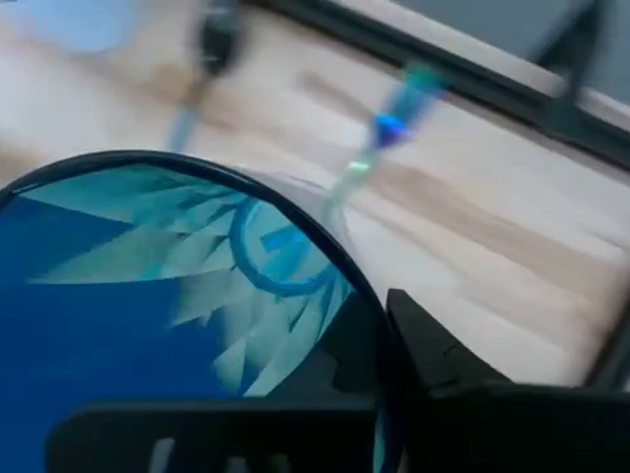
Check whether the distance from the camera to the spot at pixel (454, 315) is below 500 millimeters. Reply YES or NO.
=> YES
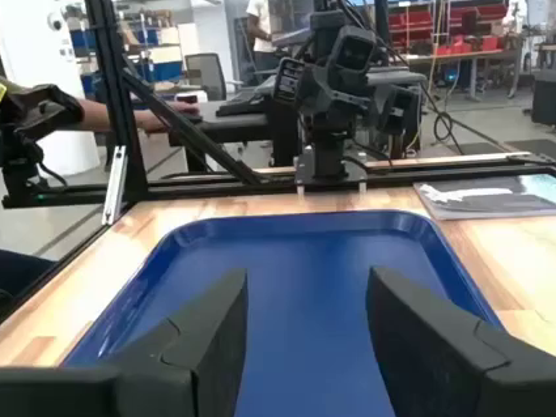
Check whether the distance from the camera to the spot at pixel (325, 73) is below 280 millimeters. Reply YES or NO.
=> NO
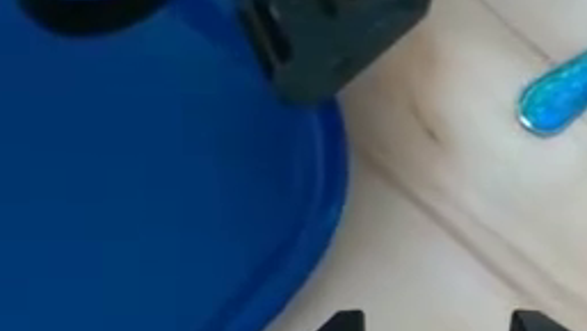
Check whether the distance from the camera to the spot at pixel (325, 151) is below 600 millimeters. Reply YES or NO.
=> YES
